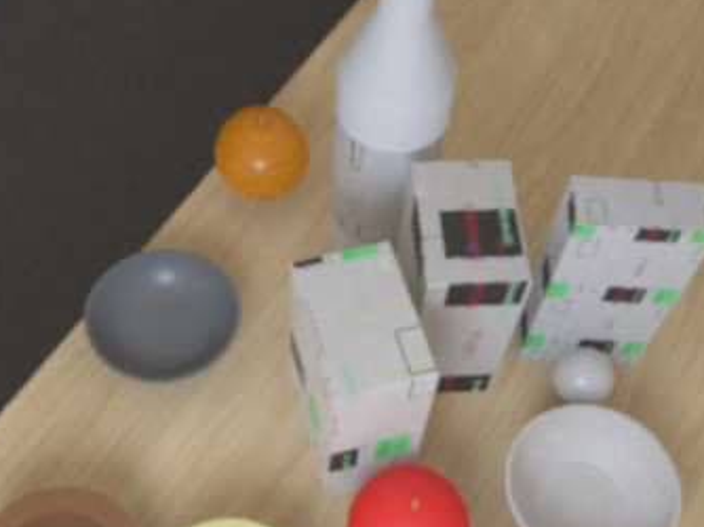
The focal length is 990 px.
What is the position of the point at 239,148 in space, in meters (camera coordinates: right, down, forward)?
(-0.086, -0.086, 0.761)

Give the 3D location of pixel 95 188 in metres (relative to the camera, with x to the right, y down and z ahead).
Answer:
(-0.338, -0.098, 1.318)

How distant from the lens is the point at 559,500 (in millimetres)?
682

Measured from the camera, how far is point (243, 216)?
2.636 feet

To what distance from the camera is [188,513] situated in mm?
668

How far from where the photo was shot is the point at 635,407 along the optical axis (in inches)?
28.67

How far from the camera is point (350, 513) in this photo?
625 millimetres

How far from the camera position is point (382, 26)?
59.8cm

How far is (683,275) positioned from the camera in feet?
2.095

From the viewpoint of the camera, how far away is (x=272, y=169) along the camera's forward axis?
2.501ft

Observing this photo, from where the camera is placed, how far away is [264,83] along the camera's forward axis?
1.638 meters

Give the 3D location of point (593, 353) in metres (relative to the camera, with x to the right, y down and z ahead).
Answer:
(0.171, 0.064, 0.705)
